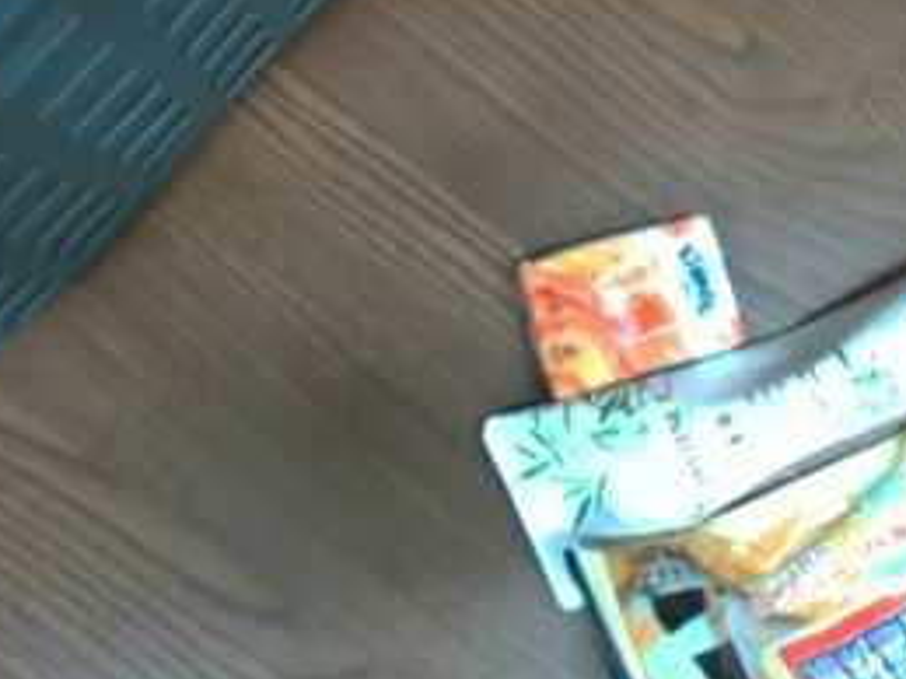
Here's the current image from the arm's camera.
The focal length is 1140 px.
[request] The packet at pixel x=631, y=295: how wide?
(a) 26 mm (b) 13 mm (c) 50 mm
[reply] c
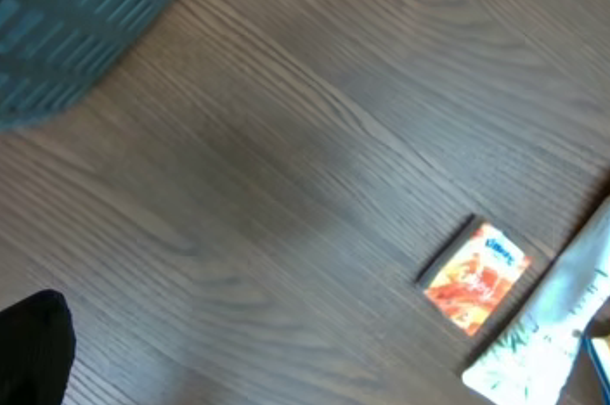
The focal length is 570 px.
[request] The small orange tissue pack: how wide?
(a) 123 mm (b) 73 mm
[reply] b
